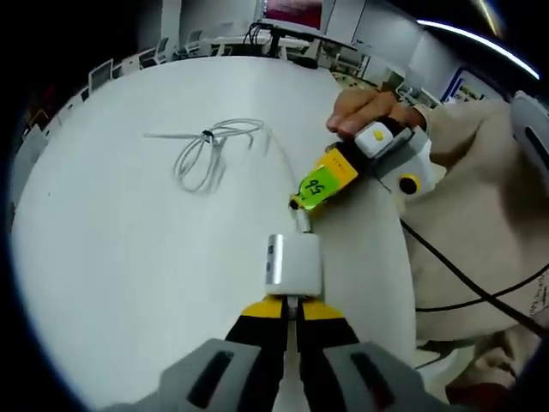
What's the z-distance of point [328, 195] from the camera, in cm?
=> About 13.0 centimetres.
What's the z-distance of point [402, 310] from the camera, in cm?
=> About 13.3 centimetres.
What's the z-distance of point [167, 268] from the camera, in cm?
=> About 12.2 centimetres.
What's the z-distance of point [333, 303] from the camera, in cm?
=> About 13.2 centimetres.
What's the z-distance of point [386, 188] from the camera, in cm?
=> About 21.1 centimetres.
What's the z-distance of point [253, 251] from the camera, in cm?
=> About 14.5 centimetres.
